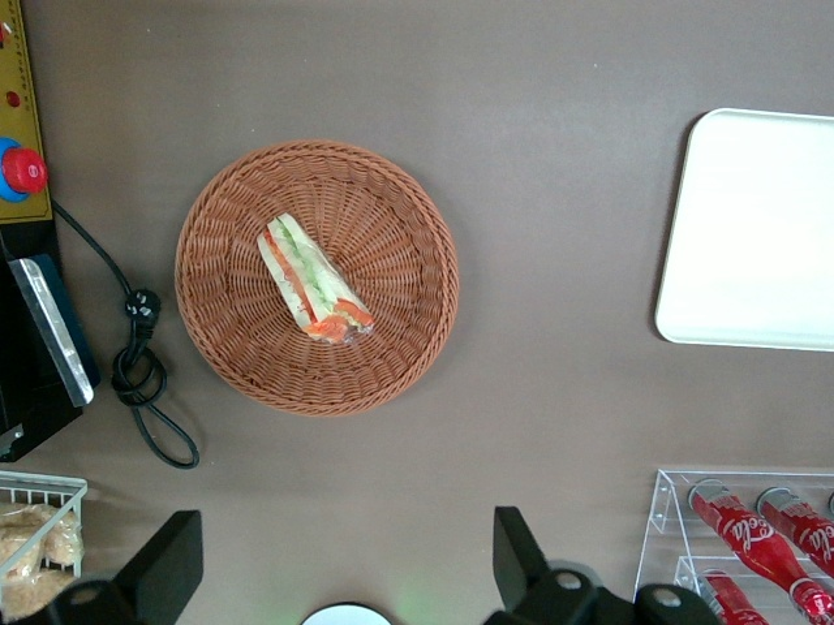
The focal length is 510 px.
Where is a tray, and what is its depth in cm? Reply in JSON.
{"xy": [757, 233], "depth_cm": 58.3}
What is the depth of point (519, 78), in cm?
53.4
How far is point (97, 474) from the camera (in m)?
0.628
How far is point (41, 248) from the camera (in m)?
0.523
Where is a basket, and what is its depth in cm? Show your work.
Location: (404, 277)
Opposite edges: (176, 278), (456, 278)
Apparent size = 456 − 176 = 280 px
True size ≈ 29.0 cm
Depth = focal length × true size / apparent size = 510 × 29.0 / 280 = 52.8 cm
